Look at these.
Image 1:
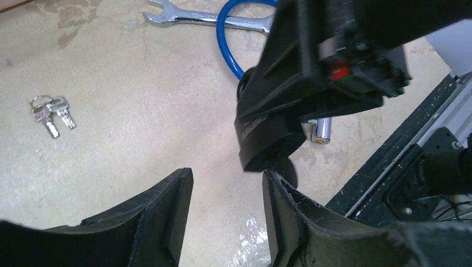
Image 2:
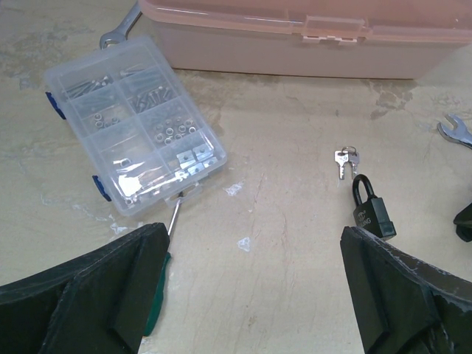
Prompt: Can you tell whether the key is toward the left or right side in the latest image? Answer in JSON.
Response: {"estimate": "right"}

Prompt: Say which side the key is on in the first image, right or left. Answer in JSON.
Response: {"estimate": "left"}

